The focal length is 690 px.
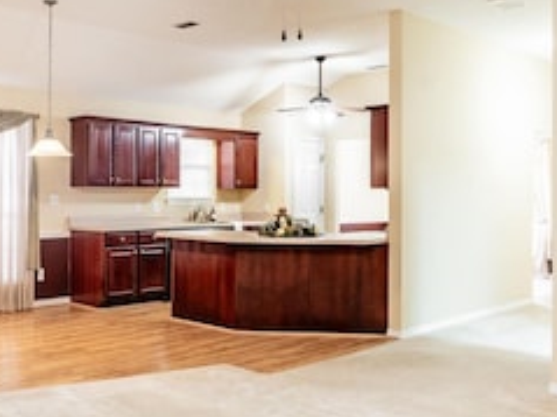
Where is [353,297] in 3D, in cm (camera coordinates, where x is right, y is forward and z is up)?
(61, 674, -80)

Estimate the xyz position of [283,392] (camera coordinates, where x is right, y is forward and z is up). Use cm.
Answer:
(-1, 465, -119)

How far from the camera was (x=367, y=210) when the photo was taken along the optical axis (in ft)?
35.9

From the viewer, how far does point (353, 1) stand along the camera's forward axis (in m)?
6.21

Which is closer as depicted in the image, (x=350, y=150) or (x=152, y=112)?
(x=152, y=112)

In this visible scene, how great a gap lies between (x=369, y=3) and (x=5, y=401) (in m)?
4.44

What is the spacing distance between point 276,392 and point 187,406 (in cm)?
67

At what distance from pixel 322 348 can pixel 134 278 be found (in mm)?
2682

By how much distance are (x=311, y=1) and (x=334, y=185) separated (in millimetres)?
4513

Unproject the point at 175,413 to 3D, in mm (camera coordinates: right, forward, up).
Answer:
(-613, 4051, -1199)

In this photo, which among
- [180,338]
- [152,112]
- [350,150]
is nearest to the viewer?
[180,338]

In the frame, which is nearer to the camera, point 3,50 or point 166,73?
point 3,50

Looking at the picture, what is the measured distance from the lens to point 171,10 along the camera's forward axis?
6.15 meters

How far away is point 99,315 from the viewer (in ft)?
23.6

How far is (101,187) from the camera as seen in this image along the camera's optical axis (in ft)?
26.8

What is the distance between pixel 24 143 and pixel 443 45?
4.37 metres

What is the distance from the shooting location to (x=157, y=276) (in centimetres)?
815

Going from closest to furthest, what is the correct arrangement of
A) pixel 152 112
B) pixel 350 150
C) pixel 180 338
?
pixel 180 338 < pixel 152 112 < pixel 350 150

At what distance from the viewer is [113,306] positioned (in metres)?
7.64

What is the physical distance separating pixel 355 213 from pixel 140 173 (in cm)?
364

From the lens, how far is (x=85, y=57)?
23.3ft

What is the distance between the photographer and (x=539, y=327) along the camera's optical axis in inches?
298

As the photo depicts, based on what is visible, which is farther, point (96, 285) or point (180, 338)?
point (96, 285)
